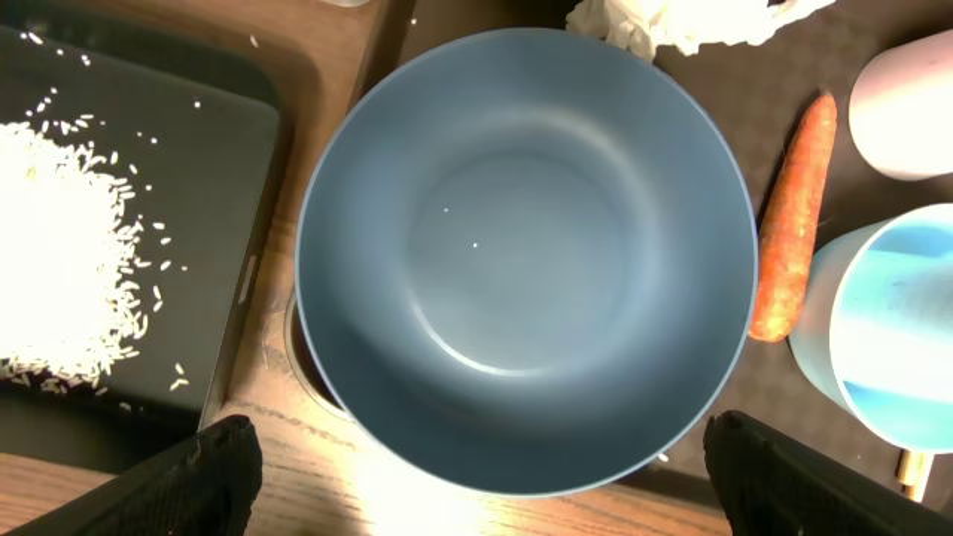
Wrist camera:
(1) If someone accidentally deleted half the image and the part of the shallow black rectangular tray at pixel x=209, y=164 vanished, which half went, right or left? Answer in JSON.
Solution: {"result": "left"}
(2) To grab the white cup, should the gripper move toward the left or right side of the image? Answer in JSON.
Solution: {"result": "right"}
